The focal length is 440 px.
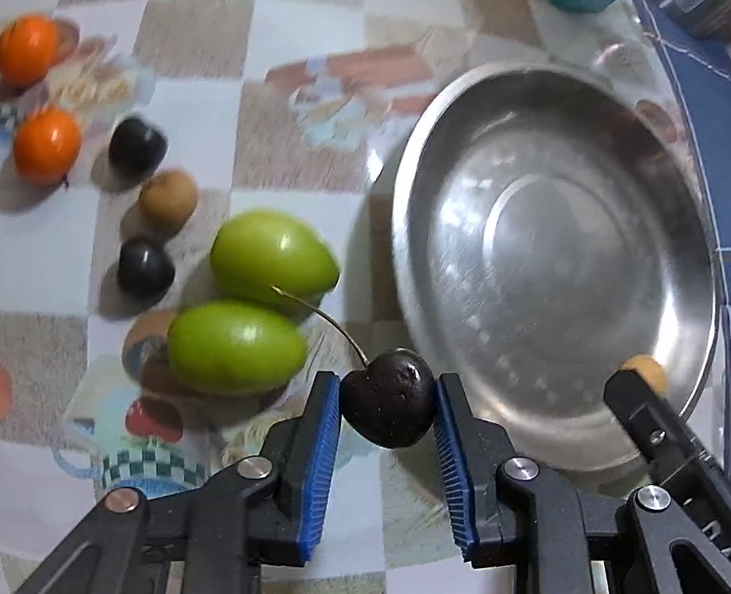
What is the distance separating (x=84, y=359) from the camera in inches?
6.69

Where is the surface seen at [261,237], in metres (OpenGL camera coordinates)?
(-0.040, 0.022, -0.165)

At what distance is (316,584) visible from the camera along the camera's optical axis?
0.178 metres

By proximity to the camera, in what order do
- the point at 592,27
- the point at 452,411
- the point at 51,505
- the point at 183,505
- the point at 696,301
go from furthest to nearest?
1. the point at 592,27
2. the point at 696,301
3. the point at 51,505
4. the point at 452,411
5. the point at 183,505

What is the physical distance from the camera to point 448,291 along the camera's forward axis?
0.705 feet

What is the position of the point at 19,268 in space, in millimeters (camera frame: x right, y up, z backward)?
(-167, 10, -165)

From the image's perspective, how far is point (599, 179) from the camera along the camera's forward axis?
0.254 metres

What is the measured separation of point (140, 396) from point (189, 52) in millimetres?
176

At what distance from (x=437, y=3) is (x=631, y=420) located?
266 millimetres

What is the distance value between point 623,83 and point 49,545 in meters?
0.480

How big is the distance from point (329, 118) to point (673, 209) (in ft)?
0.771

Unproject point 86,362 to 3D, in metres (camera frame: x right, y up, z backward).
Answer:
(-0.126, -0.032, -0.170)

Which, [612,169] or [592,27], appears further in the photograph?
[592,27]

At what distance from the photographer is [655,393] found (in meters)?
0.135

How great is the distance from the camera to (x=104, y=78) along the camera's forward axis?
186 millimetres

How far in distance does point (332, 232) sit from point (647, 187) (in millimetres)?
218

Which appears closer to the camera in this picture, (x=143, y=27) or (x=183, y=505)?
(x=183, y=505)

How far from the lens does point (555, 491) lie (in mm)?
69

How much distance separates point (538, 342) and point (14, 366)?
10.56 inches

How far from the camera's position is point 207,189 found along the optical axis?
194mm

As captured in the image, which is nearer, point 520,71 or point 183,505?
point 183,505

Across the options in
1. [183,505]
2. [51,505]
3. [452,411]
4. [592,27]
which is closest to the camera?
[183,505]

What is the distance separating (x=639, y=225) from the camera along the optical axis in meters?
0.257
